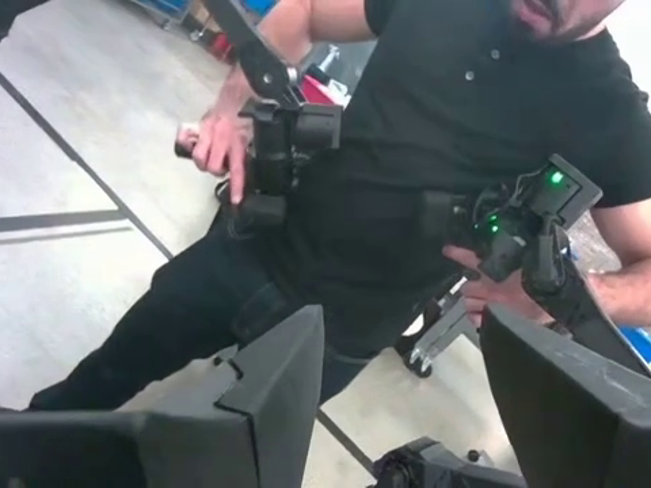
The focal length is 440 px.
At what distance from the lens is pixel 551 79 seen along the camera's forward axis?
0.525 meters

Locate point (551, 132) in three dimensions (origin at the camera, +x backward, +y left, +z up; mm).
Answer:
(-540, -292, 145)

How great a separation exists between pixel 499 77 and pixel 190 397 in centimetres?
58.3

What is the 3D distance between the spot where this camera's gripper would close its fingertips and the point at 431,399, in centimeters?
300.7

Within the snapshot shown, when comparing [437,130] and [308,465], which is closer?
[437,130]

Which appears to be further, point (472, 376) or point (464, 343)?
point (464, 343)

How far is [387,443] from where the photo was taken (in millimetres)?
2272

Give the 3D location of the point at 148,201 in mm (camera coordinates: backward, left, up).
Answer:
(-2507, 960, 233)

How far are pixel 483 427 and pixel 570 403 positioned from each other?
10.981 ft

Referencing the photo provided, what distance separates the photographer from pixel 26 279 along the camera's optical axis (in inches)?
68.82

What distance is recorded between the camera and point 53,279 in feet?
5.968

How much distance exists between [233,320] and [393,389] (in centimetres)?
213.6

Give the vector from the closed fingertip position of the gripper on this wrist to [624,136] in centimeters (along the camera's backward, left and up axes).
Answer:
(-41.5, -36.0, 15.8)

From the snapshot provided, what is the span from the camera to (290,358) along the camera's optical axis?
0.076 meters

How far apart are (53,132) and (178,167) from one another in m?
0.703

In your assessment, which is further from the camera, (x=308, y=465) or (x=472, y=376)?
(x=472, y=376)

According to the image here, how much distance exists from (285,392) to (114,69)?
397.8 cm

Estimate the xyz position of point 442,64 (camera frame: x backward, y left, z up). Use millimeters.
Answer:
(-556, -152, 232)

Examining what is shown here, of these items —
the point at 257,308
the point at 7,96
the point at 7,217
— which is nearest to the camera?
the point at 257,308

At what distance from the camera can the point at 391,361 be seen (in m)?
2.895

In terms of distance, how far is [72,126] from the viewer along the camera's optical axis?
2.593 meters

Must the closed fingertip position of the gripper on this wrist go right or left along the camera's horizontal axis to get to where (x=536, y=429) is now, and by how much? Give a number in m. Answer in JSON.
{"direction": "right", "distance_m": 0.017}

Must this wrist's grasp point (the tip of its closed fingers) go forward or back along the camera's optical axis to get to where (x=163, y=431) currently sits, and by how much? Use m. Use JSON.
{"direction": "back", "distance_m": 0.069}

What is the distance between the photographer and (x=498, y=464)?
2752 millimetres

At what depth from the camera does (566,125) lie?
534 millimetres

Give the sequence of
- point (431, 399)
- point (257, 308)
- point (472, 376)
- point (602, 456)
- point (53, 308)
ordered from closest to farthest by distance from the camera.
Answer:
point (602, 456) < point (257, 308) < point (53, 308) < point (431, 399) < point (472, 376)

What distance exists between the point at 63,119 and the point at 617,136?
9.197 ft
